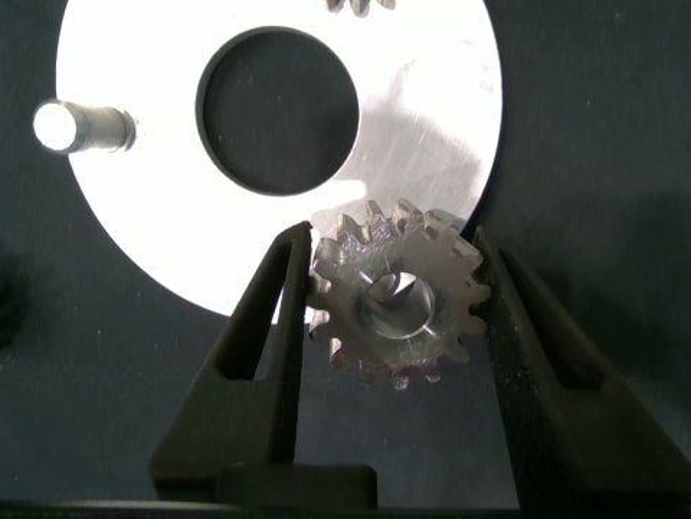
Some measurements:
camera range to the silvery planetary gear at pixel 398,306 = 0.115 m
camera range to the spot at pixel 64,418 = 0.180 m
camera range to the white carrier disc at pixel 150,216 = 0.151 m
